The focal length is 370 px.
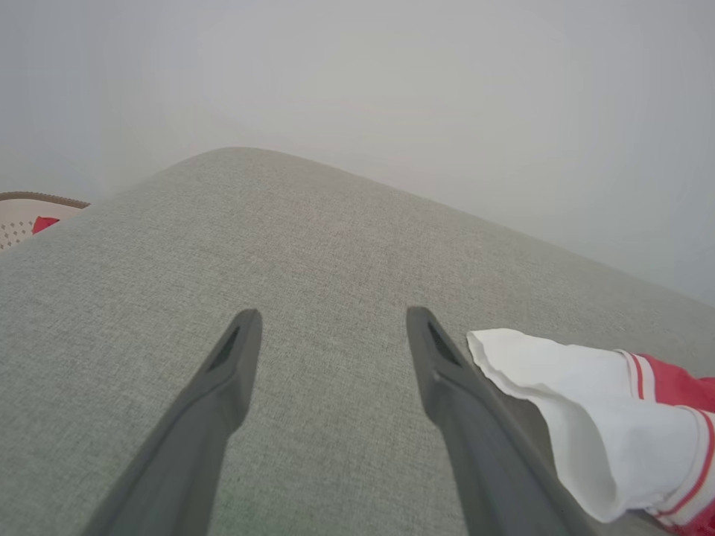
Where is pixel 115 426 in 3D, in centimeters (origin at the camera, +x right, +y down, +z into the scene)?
(-11.3, 7.5, 16.5)

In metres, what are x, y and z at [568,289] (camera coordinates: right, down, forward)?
(0.173, 0.018, 0.308)

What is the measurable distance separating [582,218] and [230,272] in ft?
1.909

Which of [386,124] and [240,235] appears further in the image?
[386,124]

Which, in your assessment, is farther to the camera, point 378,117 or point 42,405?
point 378,117

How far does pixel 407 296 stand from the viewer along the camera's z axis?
10.33 inches

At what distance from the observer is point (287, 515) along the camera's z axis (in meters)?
0.157

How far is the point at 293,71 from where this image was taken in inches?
21.58

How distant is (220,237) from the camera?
278 millimetres

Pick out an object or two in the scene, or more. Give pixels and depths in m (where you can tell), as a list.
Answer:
- garment [608,416]
- grey cushion [236,222]: 0.297 m
- red cloth [45,222]

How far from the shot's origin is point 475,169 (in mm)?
590

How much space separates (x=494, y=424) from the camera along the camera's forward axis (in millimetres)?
67

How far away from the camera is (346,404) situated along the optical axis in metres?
0.195

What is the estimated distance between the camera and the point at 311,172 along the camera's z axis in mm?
405

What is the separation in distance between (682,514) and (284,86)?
623 mm

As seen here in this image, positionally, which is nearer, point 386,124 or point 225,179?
point 225,179

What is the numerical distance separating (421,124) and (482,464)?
0.565 m

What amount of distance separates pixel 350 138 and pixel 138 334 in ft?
1.571
